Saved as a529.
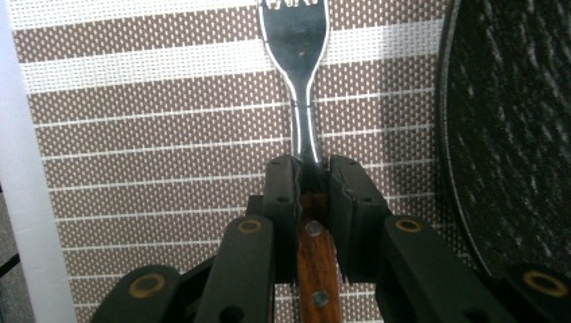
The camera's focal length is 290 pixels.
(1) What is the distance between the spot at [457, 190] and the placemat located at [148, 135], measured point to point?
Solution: 108mm
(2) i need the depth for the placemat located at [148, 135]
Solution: 111mm
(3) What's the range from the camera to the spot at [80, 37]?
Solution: 105mm
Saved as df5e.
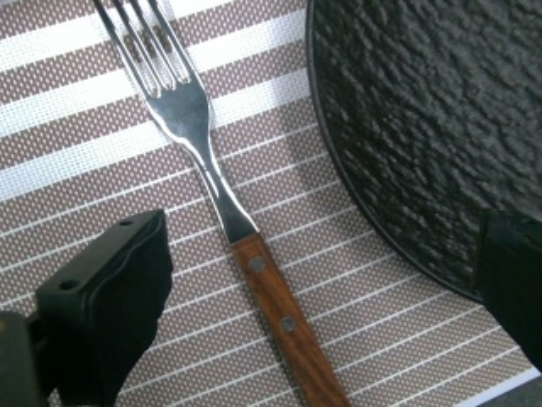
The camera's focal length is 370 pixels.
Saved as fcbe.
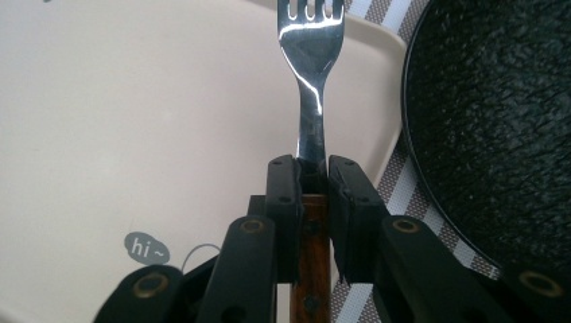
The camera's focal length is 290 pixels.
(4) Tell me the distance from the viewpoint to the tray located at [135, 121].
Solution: 195mm
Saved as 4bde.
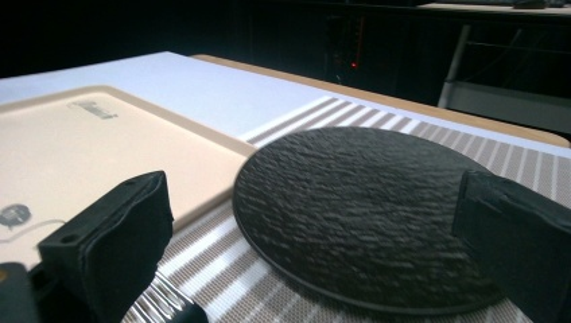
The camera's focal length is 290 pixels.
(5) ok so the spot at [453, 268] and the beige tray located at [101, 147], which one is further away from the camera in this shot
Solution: the beige tray located at [101, 147]
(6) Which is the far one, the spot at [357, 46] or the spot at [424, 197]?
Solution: the spot at [357, 46]
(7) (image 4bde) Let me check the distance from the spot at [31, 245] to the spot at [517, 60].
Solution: 1909mm
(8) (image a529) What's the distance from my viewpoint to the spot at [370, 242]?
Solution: 73mm
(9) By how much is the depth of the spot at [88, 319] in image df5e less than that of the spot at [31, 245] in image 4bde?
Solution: 137mm
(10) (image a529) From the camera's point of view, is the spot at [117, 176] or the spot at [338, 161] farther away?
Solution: the spot at [117, 176]
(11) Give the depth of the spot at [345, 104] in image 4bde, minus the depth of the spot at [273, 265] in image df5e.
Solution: 292mm
